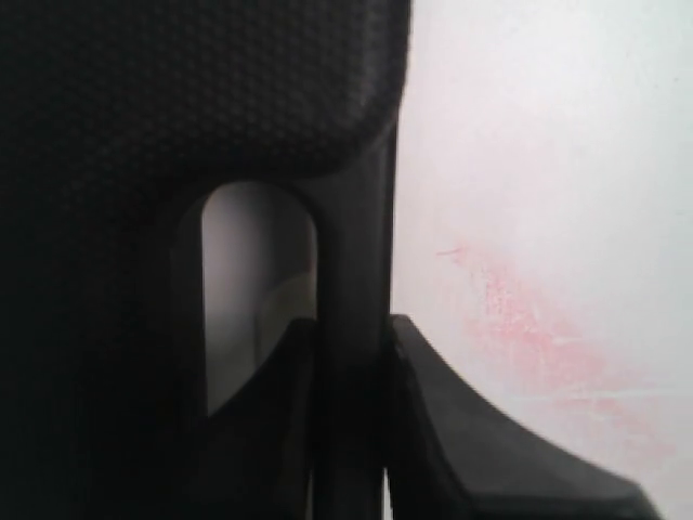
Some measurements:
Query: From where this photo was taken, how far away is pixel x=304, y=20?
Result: 6.5 cm
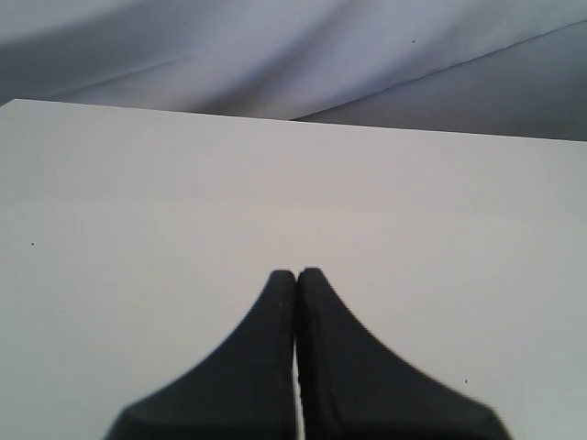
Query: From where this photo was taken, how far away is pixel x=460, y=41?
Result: 86.1 cm
